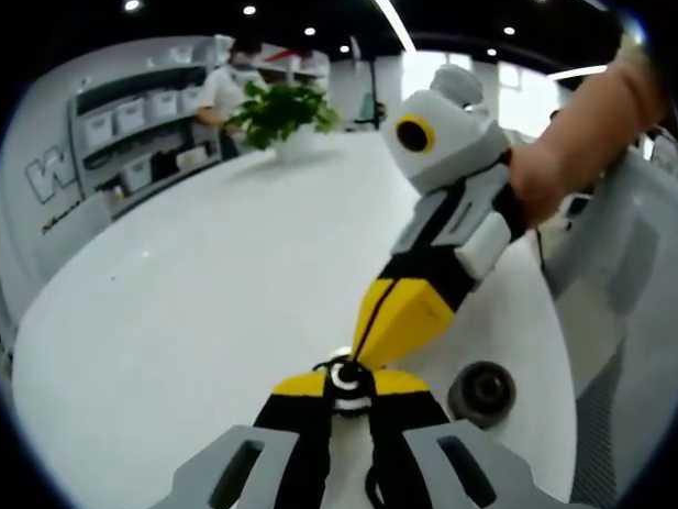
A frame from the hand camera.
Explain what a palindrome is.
A palindrome is a word or phrase that reads the same forwards and backwards.
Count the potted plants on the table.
There is one potted plant on the table.
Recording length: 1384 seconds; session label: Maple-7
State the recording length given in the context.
The recording length is 1384 seconds.
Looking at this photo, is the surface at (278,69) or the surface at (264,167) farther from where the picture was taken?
surface at (278,69)
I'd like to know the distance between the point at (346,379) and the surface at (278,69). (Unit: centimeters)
346.8
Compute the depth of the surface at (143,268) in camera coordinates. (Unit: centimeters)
27.4
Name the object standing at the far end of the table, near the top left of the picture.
A leafy green potted plant
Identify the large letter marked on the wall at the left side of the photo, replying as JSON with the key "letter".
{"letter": "W"}
